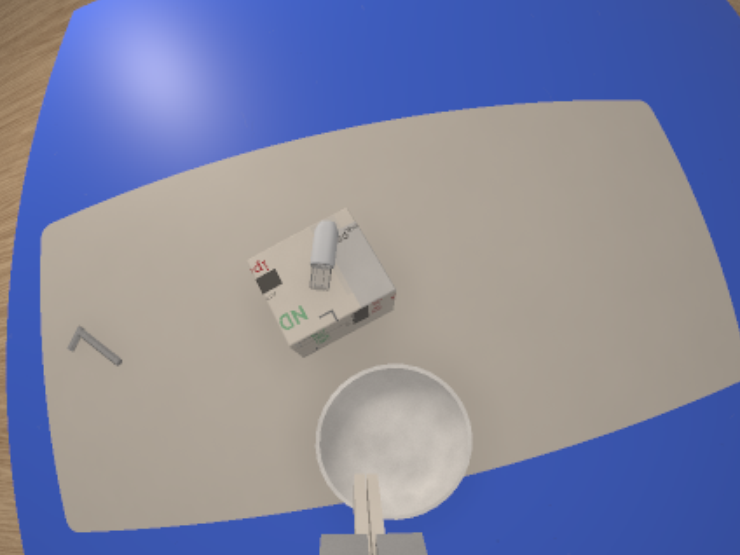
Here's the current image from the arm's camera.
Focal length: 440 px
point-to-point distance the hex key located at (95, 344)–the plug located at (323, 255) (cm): 22.4
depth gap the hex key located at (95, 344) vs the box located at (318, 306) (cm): 4.8
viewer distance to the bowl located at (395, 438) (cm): 30.2
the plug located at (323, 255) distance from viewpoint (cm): 27.2
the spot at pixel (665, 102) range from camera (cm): 40.5
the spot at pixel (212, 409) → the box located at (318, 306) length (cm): 12.8
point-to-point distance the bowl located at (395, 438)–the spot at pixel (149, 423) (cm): 19.9
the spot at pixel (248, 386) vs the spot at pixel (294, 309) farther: spot at pixel (248, 386)
